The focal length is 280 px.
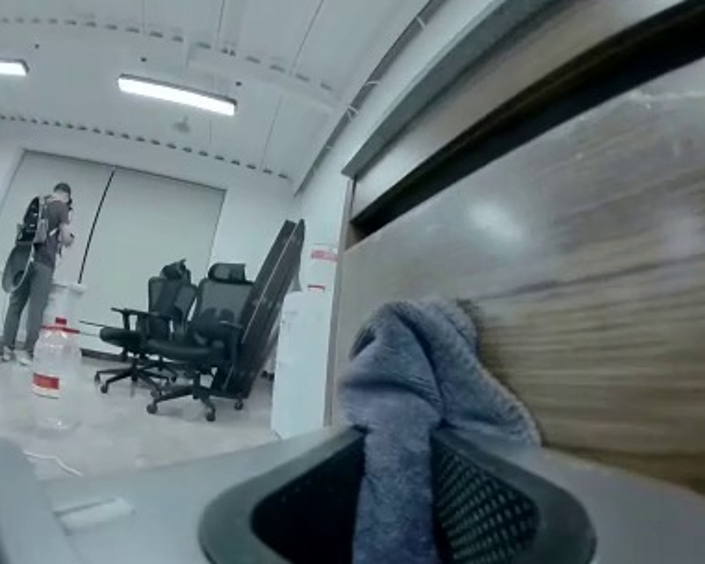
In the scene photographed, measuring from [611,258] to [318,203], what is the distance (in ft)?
9.510

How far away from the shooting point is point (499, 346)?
85mm

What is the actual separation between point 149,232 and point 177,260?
0.510 m

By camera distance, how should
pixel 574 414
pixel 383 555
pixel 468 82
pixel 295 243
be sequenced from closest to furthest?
pixel 574 414 → pixel 383 555 → pixel 468 82 → pixel 295 243

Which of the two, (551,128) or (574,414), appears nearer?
(574,414)

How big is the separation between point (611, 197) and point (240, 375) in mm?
2489

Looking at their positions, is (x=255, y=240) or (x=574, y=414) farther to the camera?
(x=255, y=240)

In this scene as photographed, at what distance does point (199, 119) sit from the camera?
280.0 centimetres

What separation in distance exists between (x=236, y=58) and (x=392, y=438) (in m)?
2.929

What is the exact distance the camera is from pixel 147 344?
5.311ft

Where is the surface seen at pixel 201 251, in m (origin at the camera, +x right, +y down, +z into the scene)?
(-1.907, -0.391, 3.417)

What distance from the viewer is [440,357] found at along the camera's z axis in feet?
0.310

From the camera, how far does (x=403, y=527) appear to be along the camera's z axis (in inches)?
3.17

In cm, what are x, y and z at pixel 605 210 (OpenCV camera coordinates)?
(7.1, -2.2, 5.9)

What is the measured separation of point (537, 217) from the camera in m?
0.081

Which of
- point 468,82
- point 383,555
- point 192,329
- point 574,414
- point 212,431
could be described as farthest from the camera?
point 192,329

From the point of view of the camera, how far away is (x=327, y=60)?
79.61 inches

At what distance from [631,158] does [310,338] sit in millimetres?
1472

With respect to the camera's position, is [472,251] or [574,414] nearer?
[574,414]

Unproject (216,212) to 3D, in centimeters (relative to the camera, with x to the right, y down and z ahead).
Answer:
(-179.2, -90.5, 355.2)

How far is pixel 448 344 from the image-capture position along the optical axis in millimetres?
95

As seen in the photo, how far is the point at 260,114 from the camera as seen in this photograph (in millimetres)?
2690

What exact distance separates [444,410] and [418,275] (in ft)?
0.226
